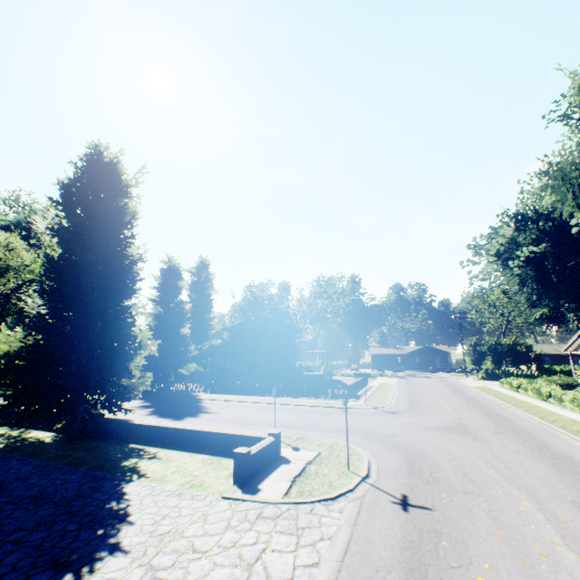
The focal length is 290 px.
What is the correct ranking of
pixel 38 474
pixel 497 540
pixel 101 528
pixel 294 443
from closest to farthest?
pixel 497 540
pixel 101 528
pixel 38 474
pixel 294 443

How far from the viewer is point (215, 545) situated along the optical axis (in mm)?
6070

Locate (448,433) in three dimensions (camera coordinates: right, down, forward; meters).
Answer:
(8.10, 7.36, 14.85)

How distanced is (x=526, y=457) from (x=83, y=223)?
22757mm

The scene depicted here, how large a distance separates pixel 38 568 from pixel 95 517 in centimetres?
176

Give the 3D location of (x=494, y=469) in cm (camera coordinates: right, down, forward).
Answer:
(713, 628, 1012)

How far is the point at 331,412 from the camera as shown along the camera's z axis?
2038cm

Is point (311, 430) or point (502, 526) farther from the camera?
point (311, 430)

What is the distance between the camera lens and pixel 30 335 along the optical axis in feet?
46.0

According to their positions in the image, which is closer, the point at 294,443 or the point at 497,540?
the point at 497,540

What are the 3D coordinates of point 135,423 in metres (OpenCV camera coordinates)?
(-7.44, 6.44, 13.96)

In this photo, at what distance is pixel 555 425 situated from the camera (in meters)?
16.2

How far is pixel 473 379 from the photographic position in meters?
47.8

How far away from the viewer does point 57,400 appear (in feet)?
42.4

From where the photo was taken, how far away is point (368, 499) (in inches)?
316

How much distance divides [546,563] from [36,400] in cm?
1626

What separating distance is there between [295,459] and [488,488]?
20.4ft

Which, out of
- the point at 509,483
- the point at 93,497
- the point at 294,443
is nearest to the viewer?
the point at 93,497

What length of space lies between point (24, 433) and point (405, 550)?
18.6 meters

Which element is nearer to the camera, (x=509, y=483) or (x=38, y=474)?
(x=509, y=483)

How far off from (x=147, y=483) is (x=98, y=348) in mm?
8688

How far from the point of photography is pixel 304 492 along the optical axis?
27.1 ft

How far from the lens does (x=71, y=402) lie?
13828 mm
